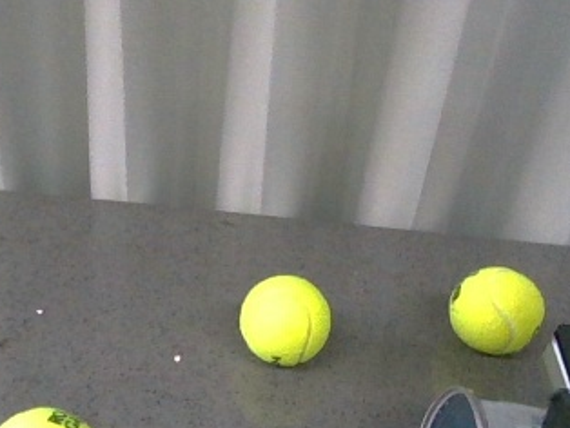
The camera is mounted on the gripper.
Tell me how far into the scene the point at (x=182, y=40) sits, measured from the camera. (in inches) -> about 27.1 inches
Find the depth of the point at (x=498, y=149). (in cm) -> about 76.0 centimetres
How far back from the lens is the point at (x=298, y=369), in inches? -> about 21.4 inches
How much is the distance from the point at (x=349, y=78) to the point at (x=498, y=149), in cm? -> about 16.8 centimetres
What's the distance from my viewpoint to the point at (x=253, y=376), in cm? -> about 53.0 centimetres
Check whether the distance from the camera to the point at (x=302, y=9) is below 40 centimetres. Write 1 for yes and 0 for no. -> 0
